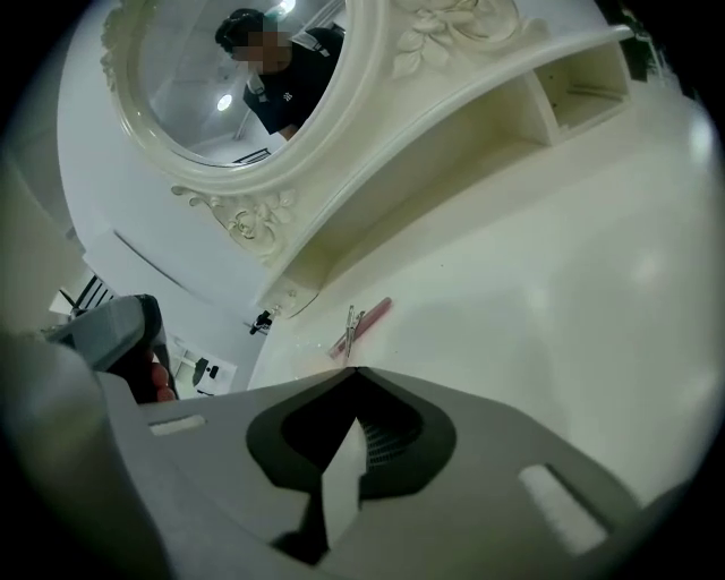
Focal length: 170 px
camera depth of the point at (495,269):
9.6 cm
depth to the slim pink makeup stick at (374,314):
16.0 cm
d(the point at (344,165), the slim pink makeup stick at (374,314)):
22.1 cm
